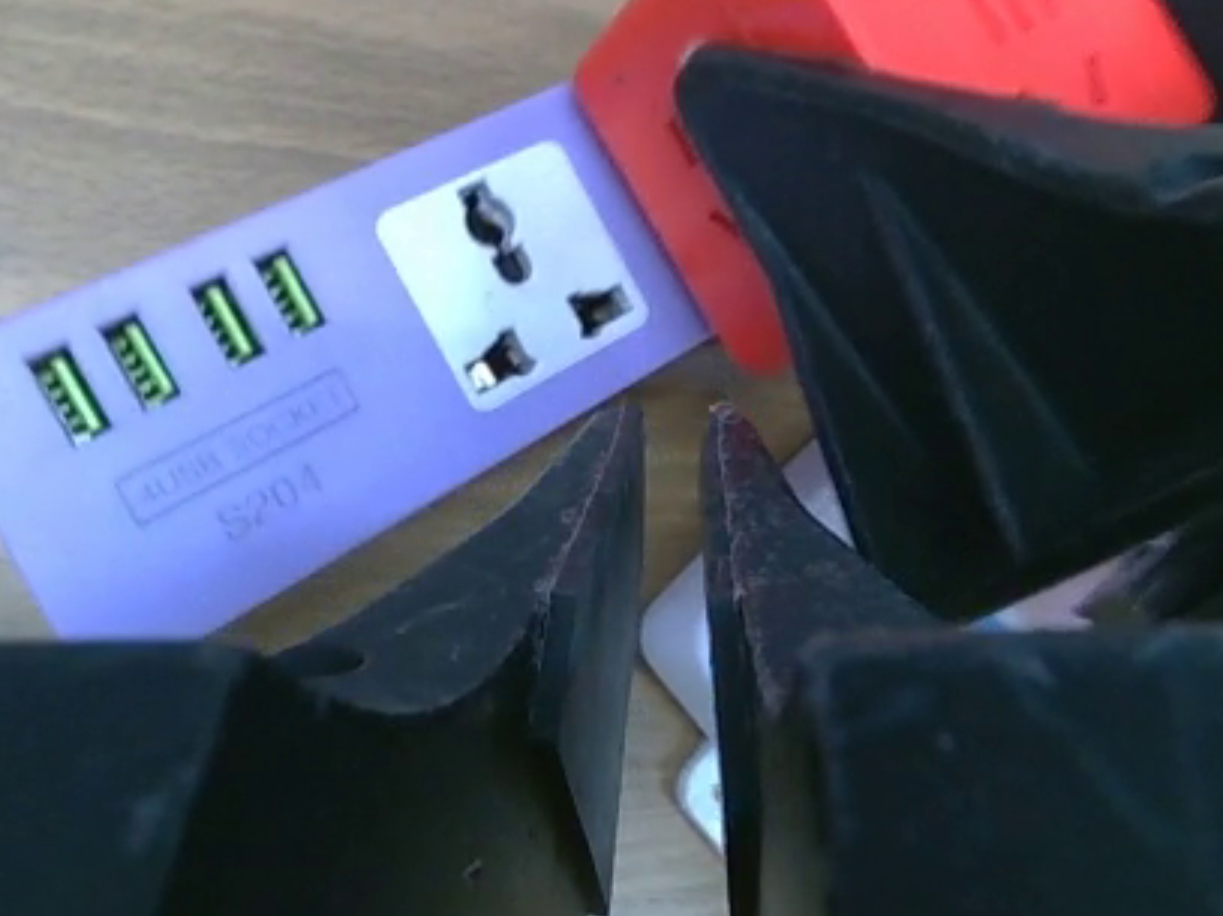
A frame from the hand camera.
Hey, how wide's the purple power strip in cm? Format: JSON Answer: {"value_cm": 4.8}
Measure longest side of the purple power strip. Report lengths in cm. Format: JSON Answer: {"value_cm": 9.9}
Give the depth of the purple power strip relative to the camera. Report lengths in cm. Format: JSON Answer: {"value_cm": 15.4}
